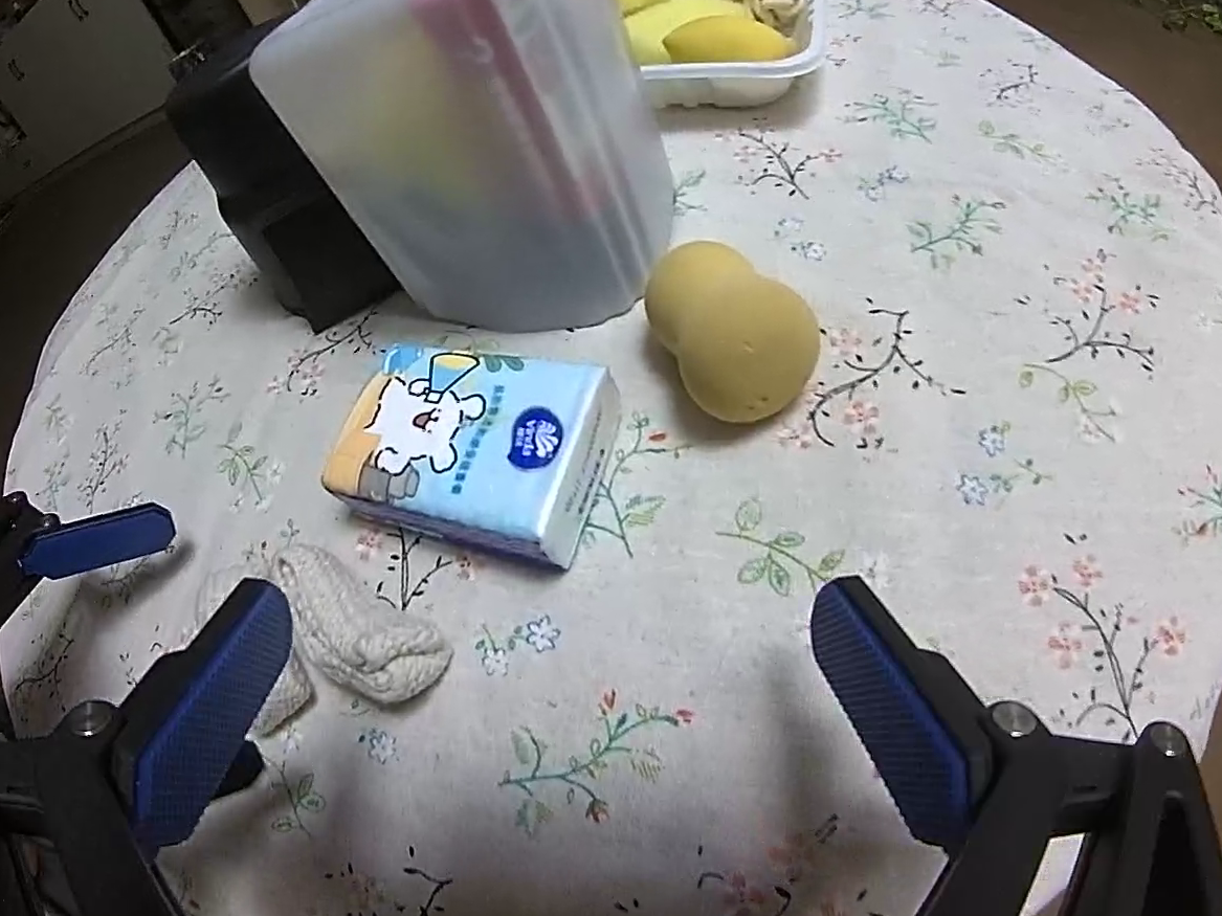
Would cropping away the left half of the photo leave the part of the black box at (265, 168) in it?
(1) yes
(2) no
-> 2
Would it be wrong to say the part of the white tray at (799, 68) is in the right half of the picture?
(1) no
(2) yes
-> 1
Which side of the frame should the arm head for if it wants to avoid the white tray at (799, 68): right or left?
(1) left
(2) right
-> 1
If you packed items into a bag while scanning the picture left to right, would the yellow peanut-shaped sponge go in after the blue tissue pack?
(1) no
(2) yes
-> 2
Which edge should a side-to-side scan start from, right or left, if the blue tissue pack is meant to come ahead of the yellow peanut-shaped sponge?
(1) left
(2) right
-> 1
